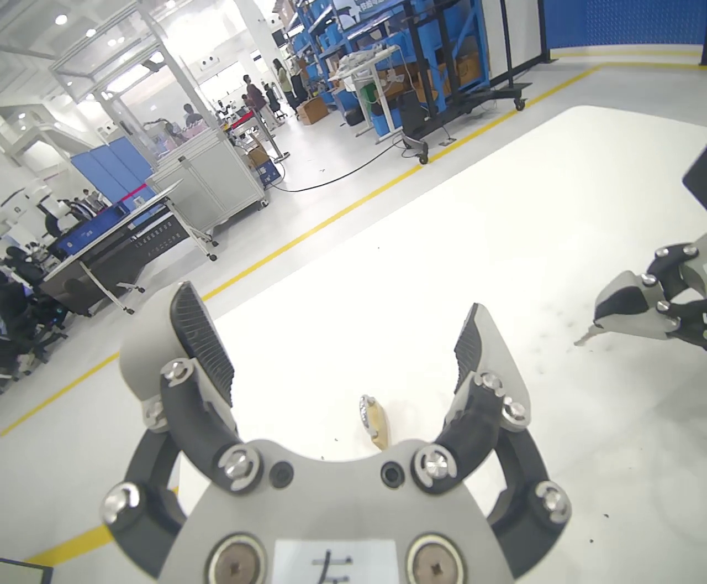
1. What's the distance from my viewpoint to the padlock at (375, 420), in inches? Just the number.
10.5
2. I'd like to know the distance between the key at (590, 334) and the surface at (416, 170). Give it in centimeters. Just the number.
226.0
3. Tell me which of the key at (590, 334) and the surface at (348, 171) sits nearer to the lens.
key at (590, 334)
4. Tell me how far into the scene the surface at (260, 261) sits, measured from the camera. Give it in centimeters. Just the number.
229.9
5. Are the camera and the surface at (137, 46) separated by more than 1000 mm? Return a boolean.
true
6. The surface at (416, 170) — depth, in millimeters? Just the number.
2197
